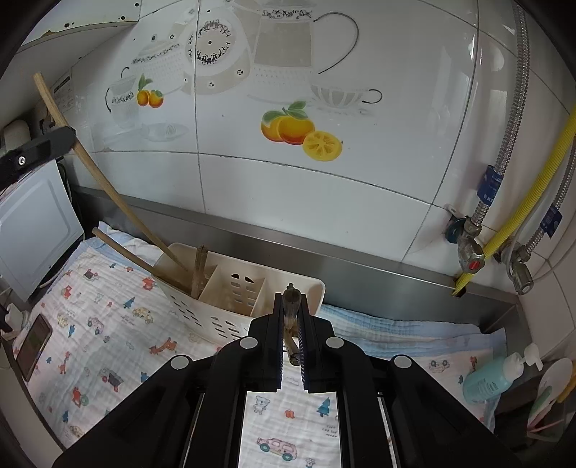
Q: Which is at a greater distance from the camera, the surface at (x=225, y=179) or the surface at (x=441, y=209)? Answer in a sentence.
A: Between the surface at (x=225, y=179) and the surface at (x=441, y=209), the more distant from the lens is the surface at (x=225, y=179).
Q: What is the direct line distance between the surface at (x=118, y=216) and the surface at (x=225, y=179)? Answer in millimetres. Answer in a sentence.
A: The distance separating the surface at (x=118, y=216) and the surface at (x=225, y=179) is roughly 327 millimeters.
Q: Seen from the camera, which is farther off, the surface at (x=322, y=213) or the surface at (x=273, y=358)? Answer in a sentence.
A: Checking the surface at (x=322, y=213) against the surface at (x=273, y=358), the farther from the camera turns out to be the surface at (x=322, y=213).
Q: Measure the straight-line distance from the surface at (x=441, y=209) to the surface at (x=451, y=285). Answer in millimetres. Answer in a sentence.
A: distance from the surface at (x=441, y=209) to the surface at (x=451, y=285) is roughly 137 millimeters
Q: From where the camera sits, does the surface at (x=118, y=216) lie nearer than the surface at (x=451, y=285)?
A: no
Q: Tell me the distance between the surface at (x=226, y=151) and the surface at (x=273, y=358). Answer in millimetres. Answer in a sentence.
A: From the surface at (x=226, y=151) to the surface at (x=273, y=358) it is 274 millimeters.
